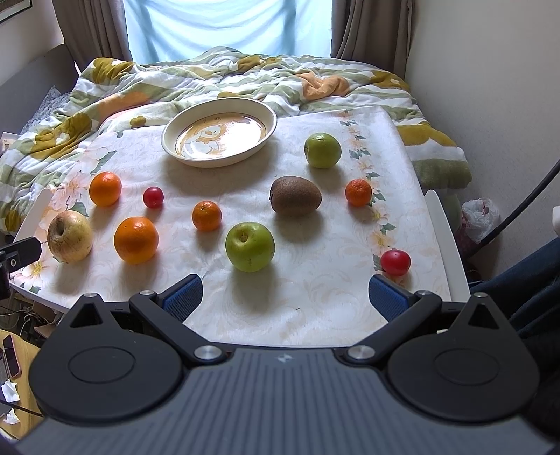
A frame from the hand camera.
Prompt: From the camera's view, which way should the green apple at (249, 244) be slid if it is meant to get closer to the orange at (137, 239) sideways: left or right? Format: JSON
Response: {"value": "left"}

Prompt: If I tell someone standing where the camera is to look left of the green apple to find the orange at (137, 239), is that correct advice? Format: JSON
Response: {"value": "yes"}

